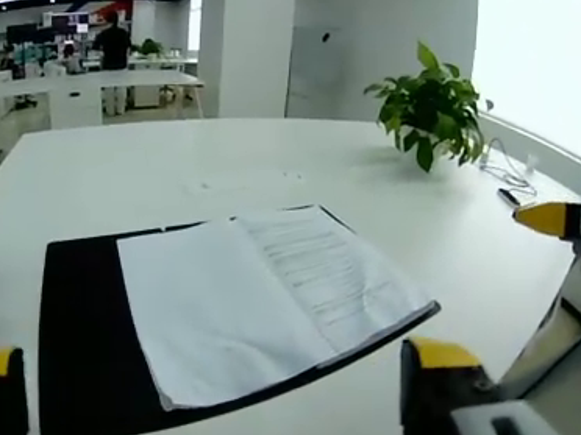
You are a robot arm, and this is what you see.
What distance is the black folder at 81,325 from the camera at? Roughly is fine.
around 0.29 metres
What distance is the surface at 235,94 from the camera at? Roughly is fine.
around 2.83 metres
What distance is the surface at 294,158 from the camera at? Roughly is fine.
around 0.89 metres
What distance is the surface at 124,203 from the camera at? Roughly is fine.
around 0.53 metres
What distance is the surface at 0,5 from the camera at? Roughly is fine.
around 3.38 metres
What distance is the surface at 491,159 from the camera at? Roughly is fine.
around 1.41 metres
